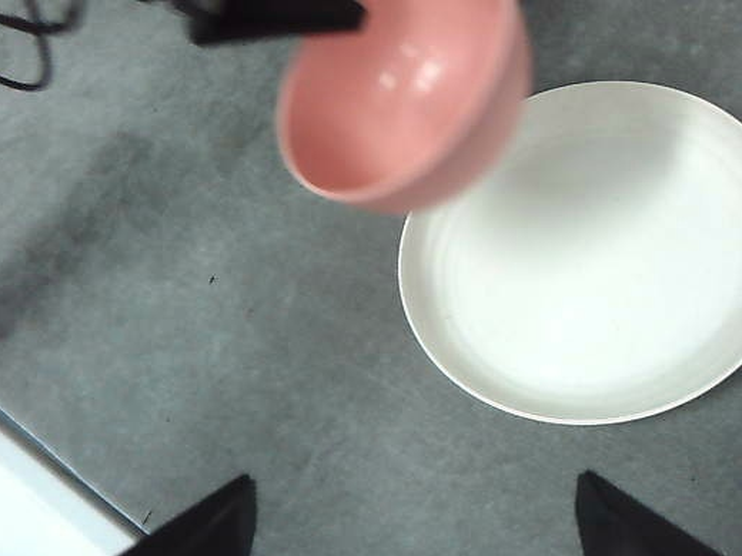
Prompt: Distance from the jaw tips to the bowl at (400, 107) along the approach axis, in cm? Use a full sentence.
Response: The gripper's remaining advance to be level with the bowl at (400, 107) is 26.5 centimetres.

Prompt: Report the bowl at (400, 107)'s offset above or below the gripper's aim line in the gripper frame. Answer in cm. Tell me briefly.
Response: You'd move 6.3 centimetres up.

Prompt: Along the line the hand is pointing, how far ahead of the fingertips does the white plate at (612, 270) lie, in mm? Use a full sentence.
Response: The along-axis distance from the fingertips to the white plate at (612, 270) works out to 234 millimetres.

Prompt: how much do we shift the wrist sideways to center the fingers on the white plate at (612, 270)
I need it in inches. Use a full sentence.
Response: To be in line with the white plate at (612, 270), the fingertips should slide 4.2 inches to the right.

